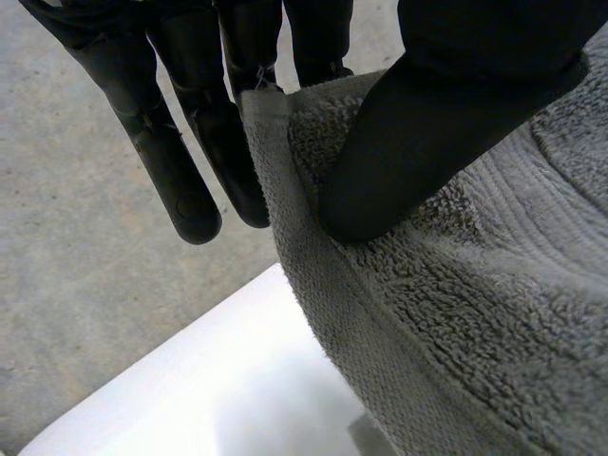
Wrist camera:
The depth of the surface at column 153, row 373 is 41 centimeters.
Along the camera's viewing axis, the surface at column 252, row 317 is 40 centimeters out.
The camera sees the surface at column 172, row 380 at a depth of 37 centimeters.
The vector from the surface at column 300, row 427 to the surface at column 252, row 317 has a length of 19 centimeters.
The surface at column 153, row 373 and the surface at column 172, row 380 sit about 5 centimeters from each other.
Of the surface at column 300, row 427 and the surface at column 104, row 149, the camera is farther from the surface at column 104, row 149.
